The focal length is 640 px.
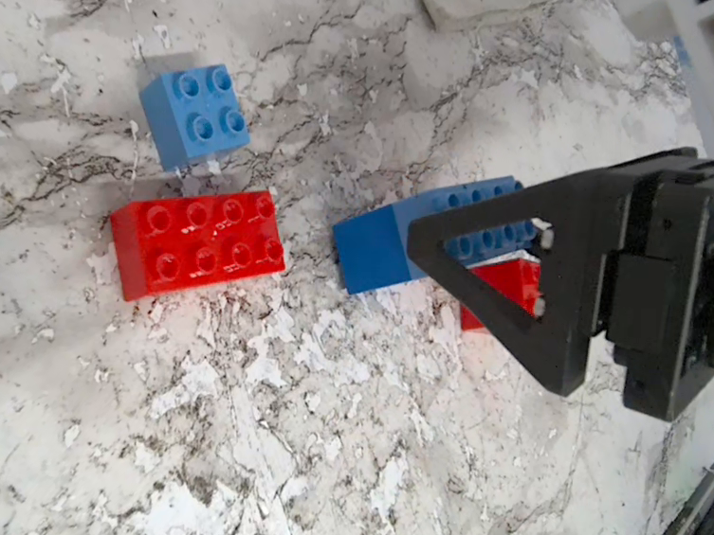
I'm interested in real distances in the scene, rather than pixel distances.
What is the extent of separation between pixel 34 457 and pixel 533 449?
0.960ft

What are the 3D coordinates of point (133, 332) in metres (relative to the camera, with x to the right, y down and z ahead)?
(-0.084, 0.023, 0.228)

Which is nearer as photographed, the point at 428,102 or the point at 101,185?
the point at 101,185

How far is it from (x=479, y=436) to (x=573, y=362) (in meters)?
0.170

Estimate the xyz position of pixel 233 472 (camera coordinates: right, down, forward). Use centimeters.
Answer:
(-5.1, 7.6, 25.1)

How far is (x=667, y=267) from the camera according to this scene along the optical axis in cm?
18.4

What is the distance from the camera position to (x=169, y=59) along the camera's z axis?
0.843 feet

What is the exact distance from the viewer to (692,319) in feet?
0.618

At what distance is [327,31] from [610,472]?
0.325 m

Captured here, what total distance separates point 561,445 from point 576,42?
29.2 centimetres

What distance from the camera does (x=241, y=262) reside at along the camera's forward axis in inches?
9.36

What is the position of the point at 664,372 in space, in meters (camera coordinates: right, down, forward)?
(0.080, 0.026, 0.191)

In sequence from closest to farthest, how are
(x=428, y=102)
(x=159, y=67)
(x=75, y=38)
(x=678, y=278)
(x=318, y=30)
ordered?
1. (x=678, y=278)
2. (x=75, y=38)
3. (x=159, y=67)
4. (x=318, y=30)
5. (x=428, y=102)

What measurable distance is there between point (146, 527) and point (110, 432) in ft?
0.115

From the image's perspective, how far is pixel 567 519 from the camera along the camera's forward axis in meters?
0.415

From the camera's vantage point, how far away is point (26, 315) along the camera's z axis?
0.201 m

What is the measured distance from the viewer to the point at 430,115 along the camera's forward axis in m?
0.380

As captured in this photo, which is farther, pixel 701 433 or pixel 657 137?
pixel 657 137

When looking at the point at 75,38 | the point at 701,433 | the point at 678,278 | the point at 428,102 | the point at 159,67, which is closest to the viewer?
the point at 678,278

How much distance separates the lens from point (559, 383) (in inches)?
8.21

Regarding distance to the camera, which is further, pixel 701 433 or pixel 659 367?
pixel 701 433

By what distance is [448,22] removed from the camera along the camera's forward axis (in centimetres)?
40.3
